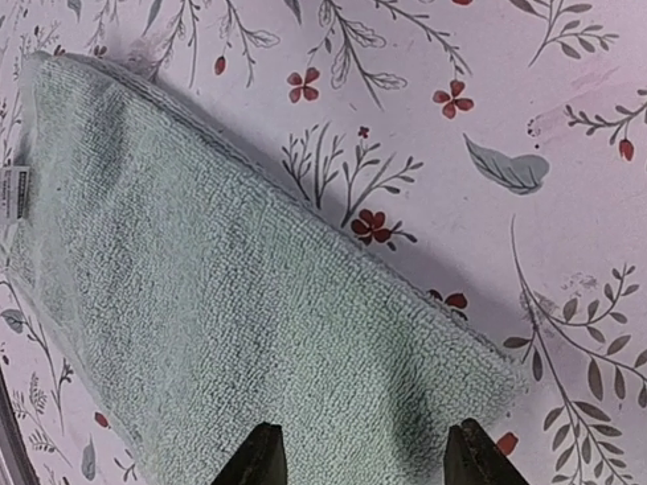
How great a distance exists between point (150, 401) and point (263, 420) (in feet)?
0.164

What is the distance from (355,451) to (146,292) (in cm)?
9.4

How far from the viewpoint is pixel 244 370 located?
5.68 inches

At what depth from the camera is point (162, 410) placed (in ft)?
0.513

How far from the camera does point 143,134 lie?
0.164 meters

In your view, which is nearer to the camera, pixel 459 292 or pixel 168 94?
pixel 459 292

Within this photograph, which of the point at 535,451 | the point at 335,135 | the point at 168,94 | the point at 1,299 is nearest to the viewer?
the point at 535,451

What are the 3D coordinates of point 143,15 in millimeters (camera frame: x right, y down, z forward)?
(-93, -112, 195)

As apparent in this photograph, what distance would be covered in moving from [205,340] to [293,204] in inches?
2.21

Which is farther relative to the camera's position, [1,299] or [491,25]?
[1,299]

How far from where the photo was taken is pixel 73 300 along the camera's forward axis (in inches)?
6.86

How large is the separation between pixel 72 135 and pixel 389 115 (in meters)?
0.133

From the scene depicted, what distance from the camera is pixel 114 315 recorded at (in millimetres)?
167

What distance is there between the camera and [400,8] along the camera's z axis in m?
0.142

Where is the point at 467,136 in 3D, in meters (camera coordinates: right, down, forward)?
(0.045, -0.033, 0.133)

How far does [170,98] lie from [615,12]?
0.563 ft

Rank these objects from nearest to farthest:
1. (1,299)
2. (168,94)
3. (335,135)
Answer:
1. (335,135)
2. (168,94)
3. (1,299)

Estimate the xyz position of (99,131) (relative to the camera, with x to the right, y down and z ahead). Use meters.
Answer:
(-0.093, -0.044, 0.166)

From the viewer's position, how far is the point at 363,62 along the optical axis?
147mm

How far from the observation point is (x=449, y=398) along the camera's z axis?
0.116 m

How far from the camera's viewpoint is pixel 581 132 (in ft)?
0.388

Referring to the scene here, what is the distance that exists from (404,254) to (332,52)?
7.7 cm

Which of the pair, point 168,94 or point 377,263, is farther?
point 168,94
